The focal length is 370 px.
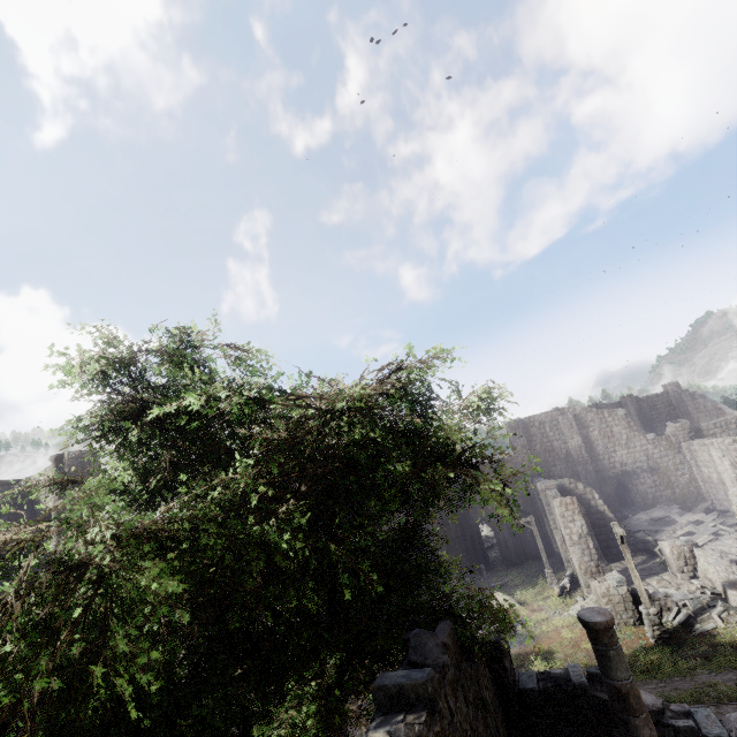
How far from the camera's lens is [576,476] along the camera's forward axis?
36844mm

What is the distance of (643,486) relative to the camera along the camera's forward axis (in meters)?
35.0

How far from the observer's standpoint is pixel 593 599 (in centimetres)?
2034

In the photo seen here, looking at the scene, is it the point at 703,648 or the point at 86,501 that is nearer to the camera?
the point at 86,501

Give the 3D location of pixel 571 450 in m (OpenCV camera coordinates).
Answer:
(20.46, 8.29, 37.09)

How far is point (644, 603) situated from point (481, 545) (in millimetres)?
22200

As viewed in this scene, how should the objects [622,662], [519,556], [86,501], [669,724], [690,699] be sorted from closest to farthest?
[86,501]
[622,662]
[669,724]
[690,699]
[519,556]

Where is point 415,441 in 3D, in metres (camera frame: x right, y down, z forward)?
(0.89, 1.39, 7.00)

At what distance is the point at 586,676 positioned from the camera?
9133 mm

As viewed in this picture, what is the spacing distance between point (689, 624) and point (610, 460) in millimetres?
22234

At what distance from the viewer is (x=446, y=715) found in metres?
4.93

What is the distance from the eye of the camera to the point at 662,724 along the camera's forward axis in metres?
8.13

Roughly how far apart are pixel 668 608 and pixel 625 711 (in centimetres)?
1570

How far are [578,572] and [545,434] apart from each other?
1765 cm

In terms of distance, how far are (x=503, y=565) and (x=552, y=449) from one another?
12405 millimetres

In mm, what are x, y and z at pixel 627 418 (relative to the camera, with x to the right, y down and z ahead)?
(25717, 4983, 36656)

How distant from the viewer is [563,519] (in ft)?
75.9

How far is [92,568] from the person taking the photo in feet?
14.6

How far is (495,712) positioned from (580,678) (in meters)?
2.65

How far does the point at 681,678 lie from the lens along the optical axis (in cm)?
1321

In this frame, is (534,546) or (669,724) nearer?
(669,724)

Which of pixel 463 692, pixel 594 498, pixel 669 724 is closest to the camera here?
pixel 463 692

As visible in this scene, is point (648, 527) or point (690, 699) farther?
point (648, 527)
